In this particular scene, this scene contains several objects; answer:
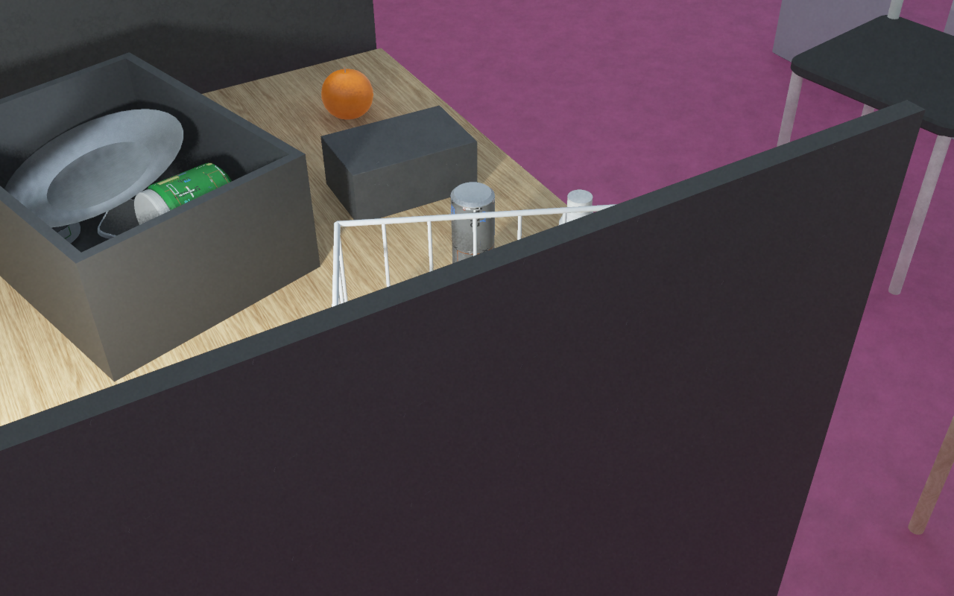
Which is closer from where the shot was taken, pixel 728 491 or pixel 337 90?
pixel 728 491

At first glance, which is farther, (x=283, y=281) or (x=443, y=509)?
(x=283, y=281)

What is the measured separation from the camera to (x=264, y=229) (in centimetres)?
121.8

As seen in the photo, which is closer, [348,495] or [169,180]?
[348,495]

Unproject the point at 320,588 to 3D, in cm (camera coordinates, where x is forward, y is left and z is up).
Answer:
(79.5, 12.3, -22.8)

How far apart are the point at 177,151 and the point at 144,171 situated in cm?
5.4

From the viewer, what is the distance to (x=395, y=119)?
1457 millimetres

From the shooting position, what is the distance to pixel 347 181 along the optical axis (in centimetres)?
137.1

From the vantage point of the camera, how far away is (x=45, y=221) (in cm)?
123.5

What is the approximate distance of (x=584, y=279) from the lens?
75.3 cm

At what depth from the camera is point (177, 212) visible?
111.9 cm

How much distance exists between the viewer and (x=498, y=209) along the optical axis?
1.419 meters

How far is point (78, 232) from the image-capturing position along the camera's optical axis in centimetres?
136.5

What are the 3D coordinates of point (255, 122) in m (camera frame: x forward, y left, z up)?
(1.615, 0.354, 0.280)

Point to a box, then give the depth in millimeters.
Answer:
[399, 162], 1366 millimeters

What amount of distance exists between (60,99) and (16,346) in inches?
14.49

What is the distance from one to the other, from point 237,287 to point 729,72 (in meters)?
2.486

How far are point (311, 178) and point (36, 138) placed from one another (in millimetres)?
375
